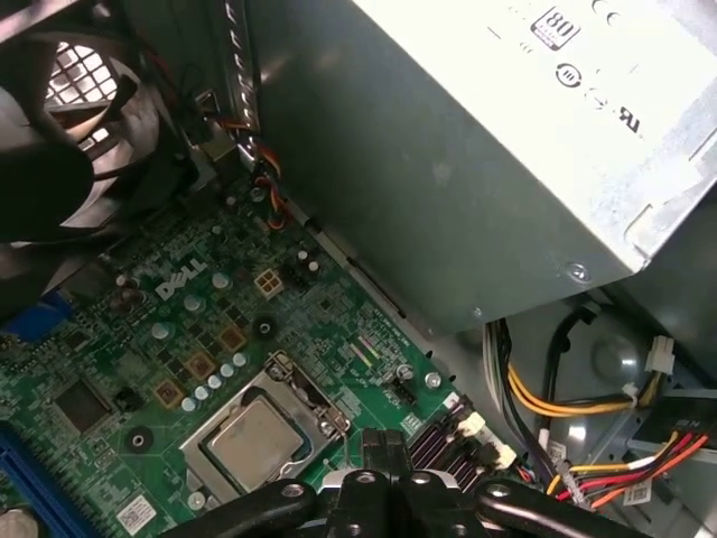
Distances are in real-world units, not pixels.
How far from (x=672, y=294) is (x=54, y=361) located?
0.299 m

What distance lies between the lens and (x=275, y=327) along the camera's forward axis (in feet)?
0.719

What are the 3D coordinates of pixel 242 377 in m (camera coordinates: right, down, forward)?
(-0.055, 0.049, 0.211)

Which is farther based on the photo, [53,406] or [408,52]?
[53,406]

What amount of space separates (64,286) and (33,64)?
125 millimetres

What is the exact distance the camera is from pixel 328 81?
0.436 ft

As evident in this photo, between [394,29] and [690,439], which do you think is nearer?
[394,29]

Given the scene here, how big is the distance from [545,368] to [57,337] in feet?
0.815

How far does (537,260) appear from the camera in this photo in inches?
4.54

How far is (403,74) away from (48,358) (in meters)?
0.201

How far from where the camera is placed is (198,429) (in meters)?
0.200

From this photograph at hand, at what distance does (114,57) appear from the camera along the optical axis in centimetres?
11.4

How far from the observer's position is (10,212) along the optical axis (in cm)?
12.1

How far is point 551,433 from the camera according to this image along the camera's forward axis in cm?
23.5

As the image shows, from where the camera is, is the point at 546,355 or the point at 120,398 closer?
the point at 120,398

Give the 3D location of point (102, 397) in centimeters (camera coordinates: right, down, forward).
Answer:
(-11.7, 5.6, 20.1)

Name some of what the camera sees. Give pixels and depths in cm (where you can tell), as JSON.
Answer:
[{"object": "black fan", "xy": [56, 122]}, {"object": "grey power supply", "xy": [504, 146], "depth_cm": 9.6}]

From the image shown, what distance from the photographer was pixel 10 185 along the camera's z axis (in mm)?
115
